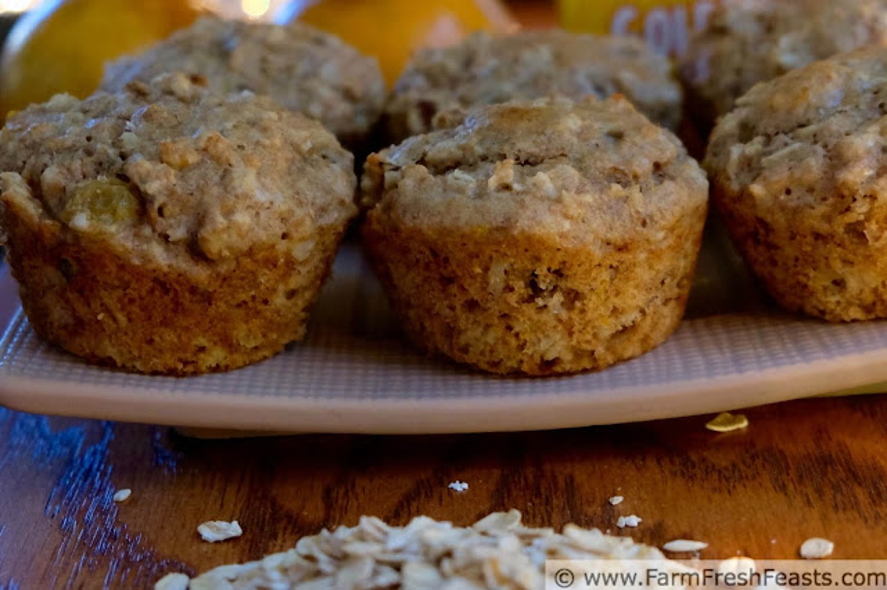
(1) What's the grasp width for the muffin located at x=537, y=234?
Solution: 2.7 in
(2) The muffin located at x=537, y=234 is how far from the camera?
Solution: 10.9 in
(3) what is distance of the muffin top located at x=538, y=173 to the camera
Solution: 11.2 in
